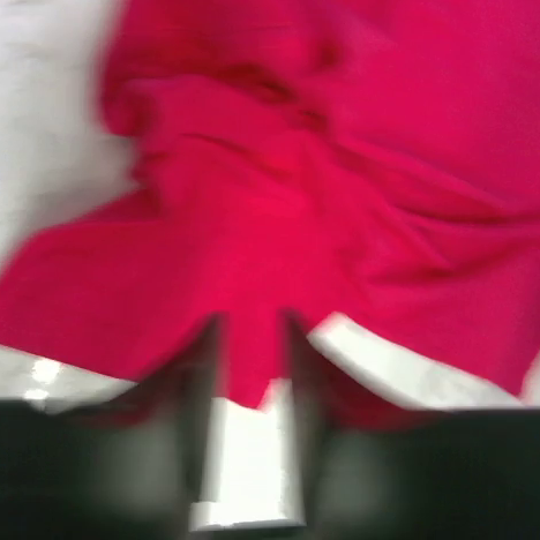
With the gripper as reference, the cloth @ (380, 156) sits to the right.
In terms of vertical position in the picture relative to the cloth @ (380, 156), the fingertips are further down.
